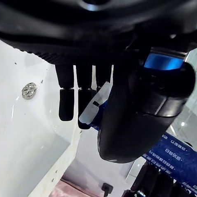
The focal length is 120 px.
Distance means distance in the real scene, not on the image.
distance from the spot at pixel [132, 142] to the spot at pixel [175, 184] is roughly 129 mm
Relative to the camera, the spot at pixel [12, 132] sits at a depth of 389 mm.
The camera depth at the spot at pixel [34, 75] is 410 mm.
